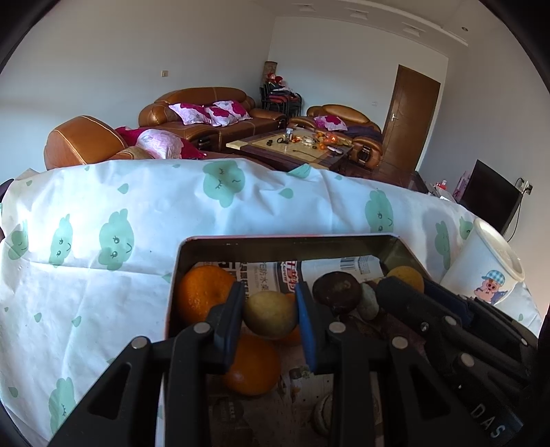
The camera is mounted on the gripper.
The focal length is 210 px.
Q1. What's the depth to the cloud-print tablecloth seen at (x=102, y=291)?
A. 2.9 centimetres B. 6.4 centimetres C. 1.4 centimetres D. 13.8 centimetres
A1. D. 13.8 centimetres

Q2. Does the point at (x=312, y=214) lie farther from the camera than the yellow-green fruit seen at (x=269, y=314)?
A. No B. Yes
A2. B. Yes

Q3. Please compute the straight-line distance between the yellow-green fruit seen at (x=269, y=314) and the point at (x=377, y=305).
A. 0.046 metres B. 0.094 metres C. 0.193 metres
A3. B. 0.094 metres

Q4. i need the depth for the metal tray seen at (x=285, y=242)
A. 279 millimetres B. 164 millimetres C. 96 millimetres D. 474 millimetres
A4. B. 164 millimetres

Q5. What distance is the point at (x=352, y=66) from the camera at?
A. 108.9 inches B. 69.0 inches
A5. A. 108.9 inches

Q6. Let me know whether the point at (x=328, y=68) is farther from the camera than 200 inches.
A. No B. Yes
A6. A. No

